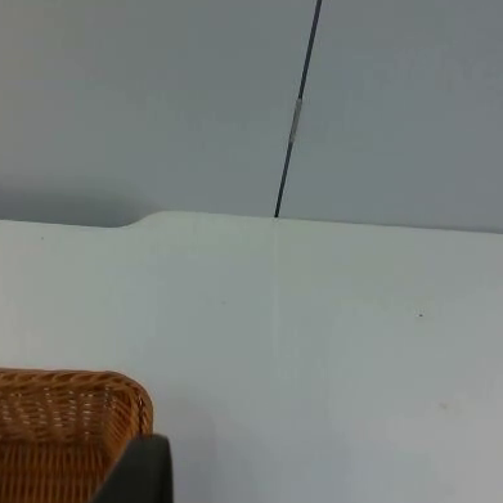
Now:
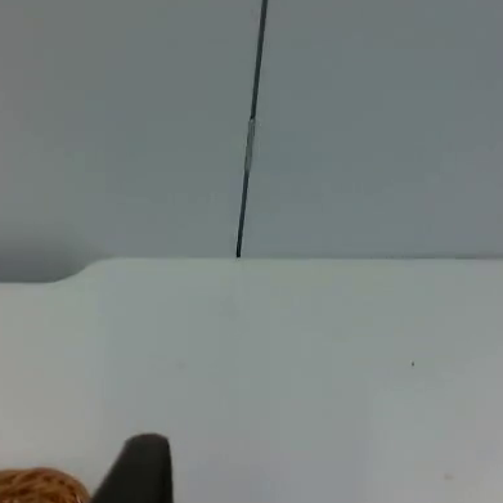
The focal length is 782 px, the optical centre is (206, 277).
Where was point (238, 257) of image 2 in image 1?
[277, 217]
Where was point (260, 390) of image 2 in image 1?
[288, 329]
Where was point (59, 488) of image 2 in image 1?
[126, 388]
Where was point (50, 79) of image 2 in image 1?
[134, 53]
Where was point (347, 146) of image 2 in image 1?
[380, 126]
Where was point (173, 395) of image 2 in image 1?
[214, 328]
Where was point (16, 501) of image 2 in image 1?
[90, 395]
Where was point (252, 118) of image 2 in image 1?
[300, 97]
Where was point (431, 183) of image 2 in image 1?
[450, 163]
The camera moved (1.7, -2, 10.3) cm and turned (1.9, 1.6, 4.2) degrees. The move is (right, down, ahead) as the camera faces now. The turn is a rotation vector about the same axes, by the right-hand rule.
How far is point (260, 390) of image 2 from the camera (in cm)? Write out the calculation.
In image 1: (288, 329)
Lens distortion: small
Without the rotation = (288, 329) rotated by (-1.9, -1.6, -4.2) degrees = (271, 350)
Parallax in y = 350 - 390 = -40 px
Pixels from centre = 350 - 277 = 73 px
Depth = (focal length · move down - pixels from centre · move ahead) / parallax = (782 · (-2) - 73 · 10.3) / (-40) = (-1564 - 751.9) / (-40) = -2315.9 / (-40) = 57.9 cm
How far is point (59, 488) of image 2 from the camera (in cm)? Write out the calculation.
In image 1: (126, 388)
Lens distortion: small
Without the rotation = (126, 388) rotated by (-1.9, -1.6, -4.2) degrees = (113, 421)
Parallax in y = 421 - 488 = -67 px
Pixels from centre = 421 - 277 = 144 px
Depth = (focal length · move down - pixels from centre · move ahead) / parallax = (782 · (-2) - 144 · 10.3) / (-67) = (-1564 - 1483.2) / (-67) = -3047.2 / (-67) = 45.5 cm
